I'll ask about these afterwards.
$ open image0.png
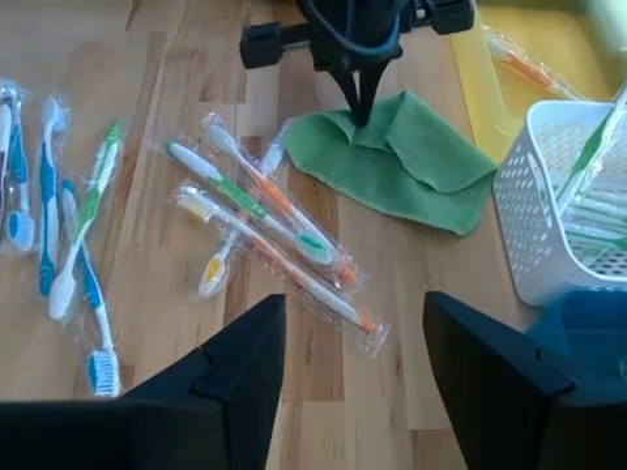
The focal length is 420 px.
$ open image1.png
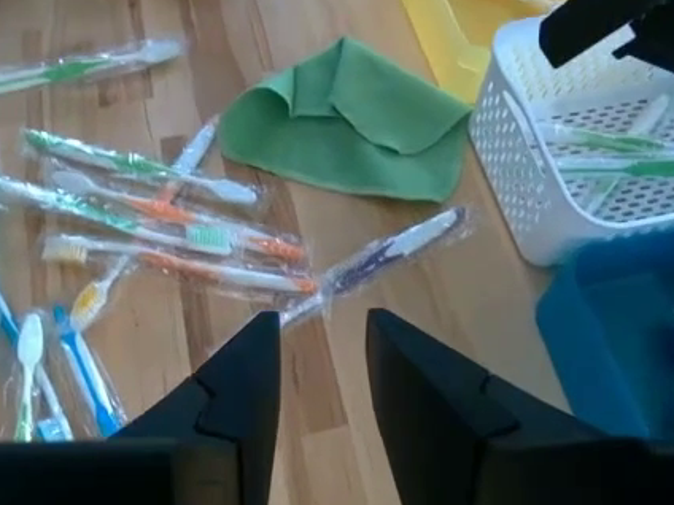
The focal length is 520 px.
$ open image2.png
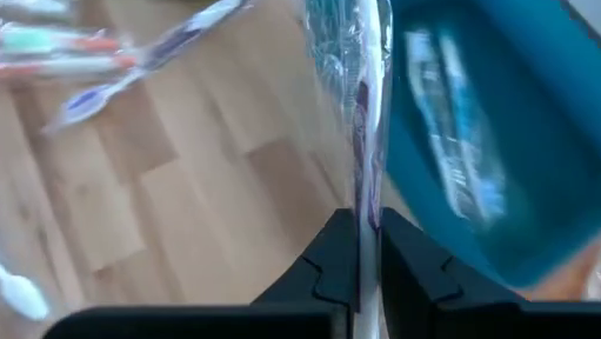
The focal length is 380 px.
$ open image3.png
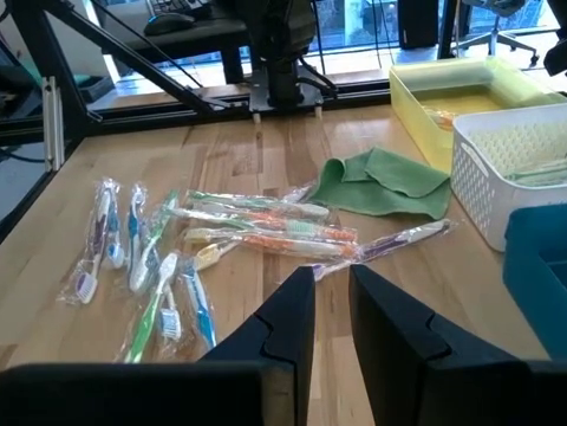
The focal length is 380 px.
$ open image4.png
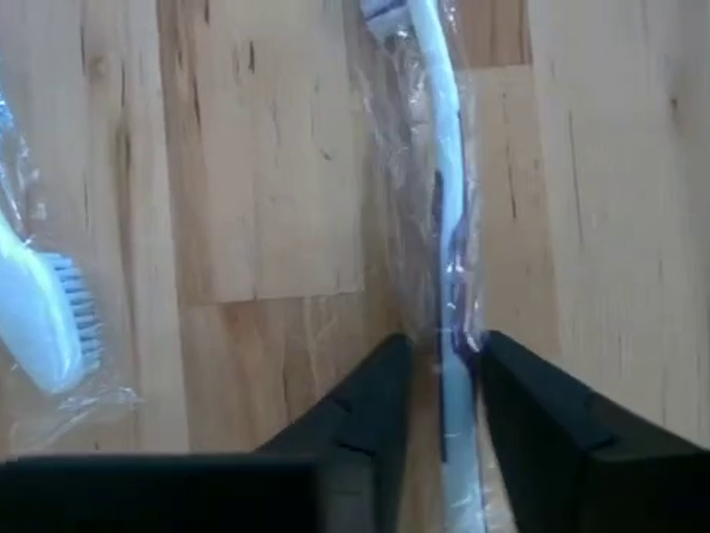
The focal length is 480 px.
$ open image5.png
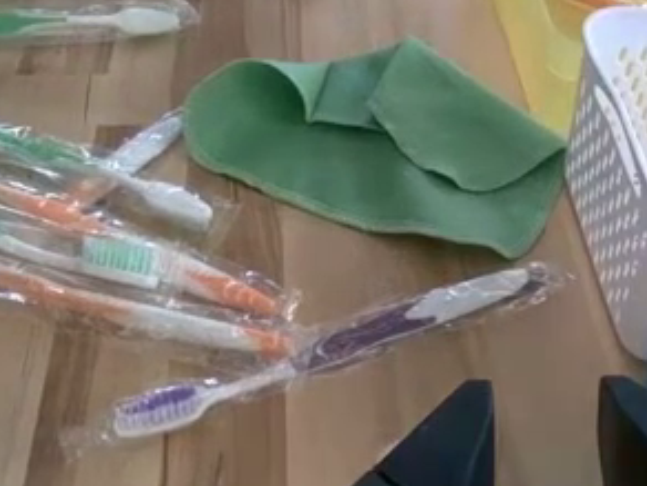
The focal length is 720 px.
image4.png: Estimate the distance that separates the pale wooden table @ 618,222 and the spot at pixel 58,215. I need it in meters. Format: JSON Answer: {"value_m": 0.125}
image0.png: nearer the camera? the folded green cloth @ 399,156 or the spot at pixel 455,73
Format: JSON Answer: {"value": "folded green cloth @ 399,156"}
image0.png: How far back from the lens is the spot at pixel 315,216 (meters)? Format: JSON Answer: {"value_m": 0.358}
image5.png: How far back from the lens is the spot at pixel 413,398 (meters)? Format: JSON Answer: {"value_m": 0.279}
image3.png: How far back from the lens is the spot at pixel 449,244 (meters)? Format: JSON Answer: {"value_m": 0.385}
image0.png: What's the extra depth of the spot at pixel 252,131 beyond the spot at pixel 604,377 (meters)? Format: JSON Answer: {"value_m": 0.332}
